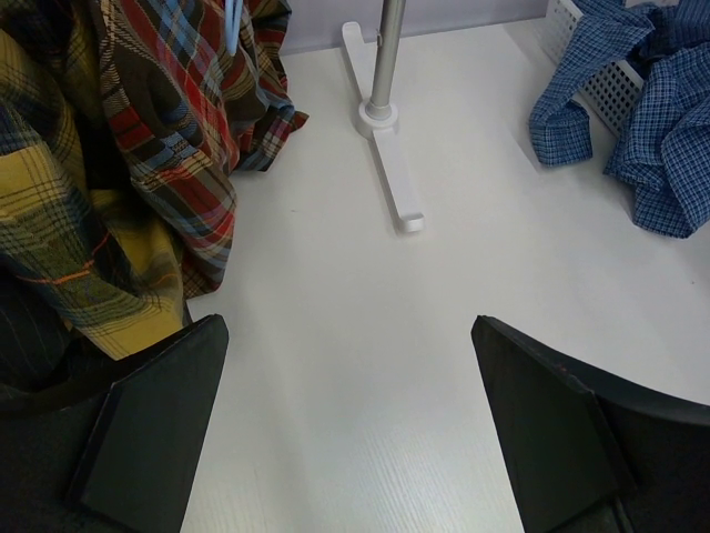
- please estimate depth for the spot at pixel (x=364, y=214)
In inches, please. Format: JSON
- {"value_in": 21.4}
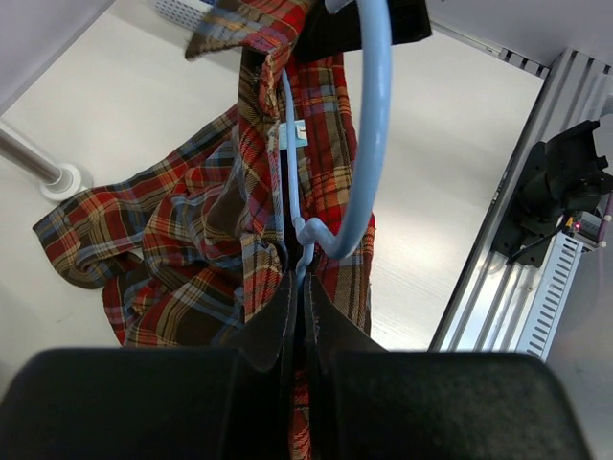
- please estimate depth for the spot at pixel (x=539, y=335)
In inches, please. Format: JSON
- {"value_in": 19.5}
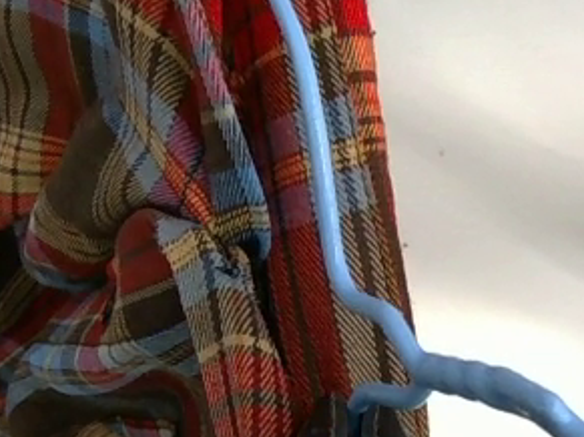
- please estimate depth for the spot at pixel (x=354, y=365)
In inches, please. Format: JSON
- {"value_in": 5.8}
